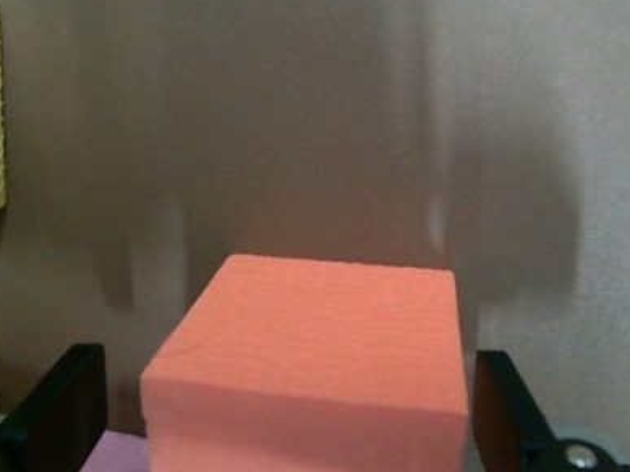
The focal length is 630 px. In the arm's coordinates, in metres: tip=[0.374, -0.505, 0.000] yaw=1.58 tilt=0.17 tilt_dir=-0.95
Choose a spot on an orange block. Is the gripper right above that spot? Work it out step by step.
Orange block: pixel (305, 390)
Going straight down, the gripper lands at: (291, 382)
Offset right in the image: about 0.013 m
Offset up in the image: about 0.029 m
Image right, in the arm's axes = (cos(yaw), sin(yaw)) = (cos(1.58), sin(1.58)) = (-0.009, 1.000)
Image up, in the arm's axes = (-sin(yaw), cos(yaw)) = (-1.000, -0.009)
Move = offset right * image right + offset up * image up = 0.013 * (-0.009, 1.000) + 0.029 * (-1.000, -0.009) = (-0.029, 0.013) m
New position = tip + move = (0.374, -0.505) + (-0.029, 0.013) = (0.345, -0.492) m
Distance to move = sqrt((-0.029)^2 + 0.013^2) = 0.032 m
Lined up (within 0.02 m)? 0.032 >= 0.02, so no
